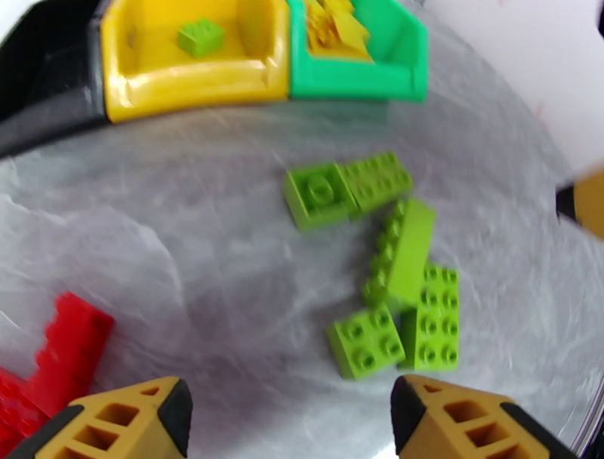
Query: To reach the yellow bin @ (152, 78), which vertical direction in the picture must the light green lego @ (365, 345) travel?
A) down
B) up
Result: B
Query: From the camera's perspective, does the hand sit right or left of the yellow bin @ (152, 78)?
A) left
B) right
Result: B
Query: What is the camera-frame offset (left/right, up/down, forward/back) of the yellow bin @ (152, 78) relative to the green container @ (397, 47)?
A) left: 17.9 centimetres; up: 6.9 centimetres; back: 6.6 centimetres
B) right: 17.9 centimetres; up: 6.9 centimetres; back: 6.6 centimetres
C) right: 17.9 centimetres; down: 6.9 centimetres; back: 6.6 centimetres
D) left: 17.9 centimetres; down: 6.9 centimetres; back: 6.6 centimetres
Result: D
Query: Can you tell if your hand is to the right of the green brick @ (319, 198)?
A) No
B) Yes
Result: A
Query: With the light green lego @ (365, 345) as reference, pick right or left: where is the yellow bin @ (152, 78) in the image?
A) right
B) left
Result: B
